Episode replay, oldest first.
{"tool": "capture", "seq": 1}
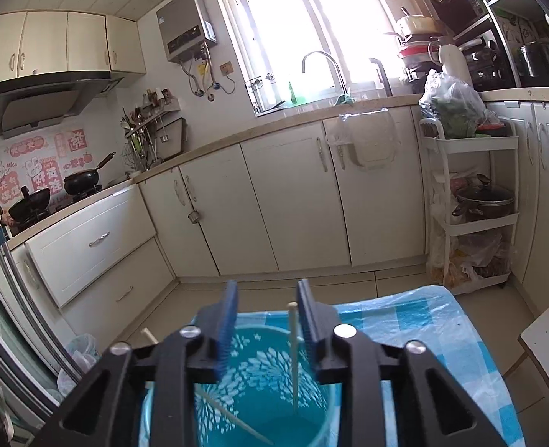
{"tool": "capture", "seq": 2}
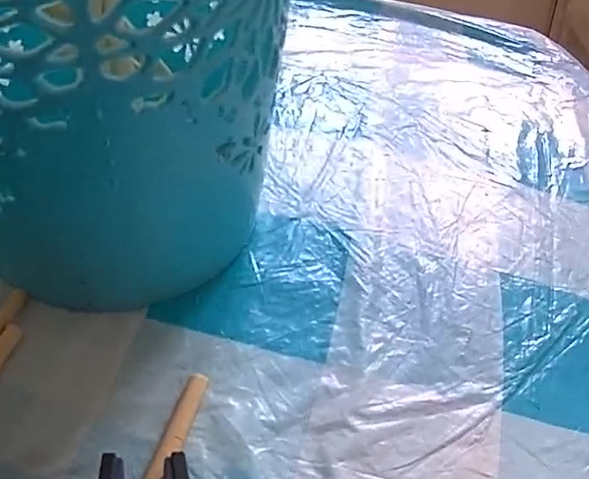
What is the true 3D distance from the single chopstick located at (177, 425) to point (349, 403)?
4.7 cm
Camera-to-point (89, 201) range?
11.7 cm
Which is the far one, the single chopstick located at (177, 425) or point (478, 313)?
Point (478, 313)
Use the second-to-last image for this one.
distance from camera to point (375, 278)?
102.9 cm
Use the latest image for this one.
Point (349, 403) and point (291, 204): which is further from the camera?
Point (291, 204)
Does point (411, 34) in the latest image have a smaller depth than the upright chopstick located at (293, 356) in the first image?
No
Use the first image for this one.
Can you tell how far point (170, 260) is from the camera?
139.5 cm
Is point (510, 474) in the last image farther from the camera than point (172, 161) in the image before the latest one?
No
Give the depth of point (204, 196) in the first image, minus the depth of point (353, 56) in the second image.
85.0 cm
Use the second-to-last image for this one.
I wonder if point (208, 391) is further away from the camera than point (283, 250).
No
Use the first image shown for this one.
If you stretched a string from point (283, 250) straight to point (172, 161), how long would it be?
72.7 cm
